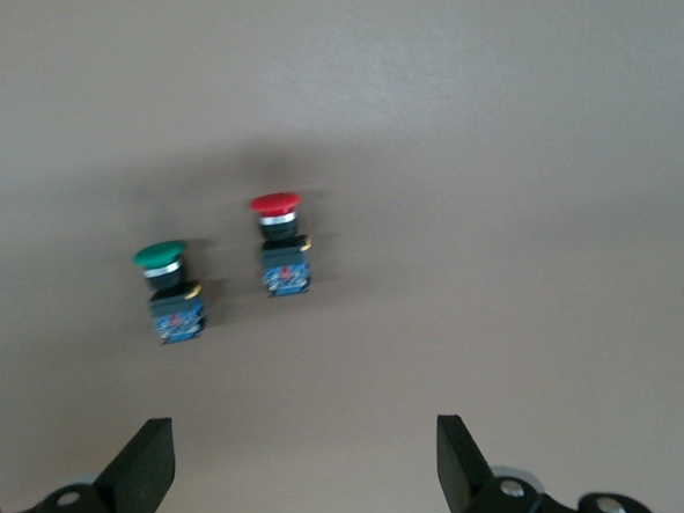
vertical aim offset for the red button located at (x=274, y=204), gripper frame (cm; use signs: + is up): 8
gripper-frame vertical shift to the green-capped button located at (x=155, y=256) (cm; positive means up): 4
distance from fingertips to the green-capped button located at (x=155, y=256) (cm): 24
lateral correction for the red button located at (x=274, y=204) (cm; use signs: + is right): -3
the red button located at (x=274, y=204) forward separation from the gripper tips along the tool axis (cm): 19
